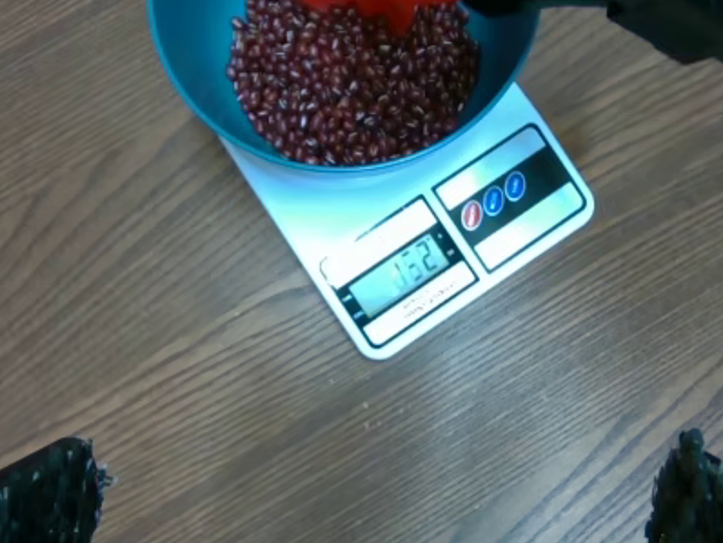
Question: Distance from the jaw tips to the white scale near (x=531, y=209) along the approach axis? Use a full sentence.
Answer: Only counting the approach direction, the white scale near (x=531, y=209) is forward of the fingertip plane by 23.0 cm.

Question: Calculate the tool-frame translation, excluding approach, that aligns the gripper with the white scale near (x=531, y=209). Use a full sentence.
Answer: To line the gripper up with the white scale near (x=531, y=209) in its own frame, it should move 7.8 cm right and 4.2 cm down.

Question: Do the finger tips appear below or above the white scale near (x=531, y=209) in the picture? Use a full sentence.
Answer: In the picture, the finger tips are below the white scale near (x=531, y=209).

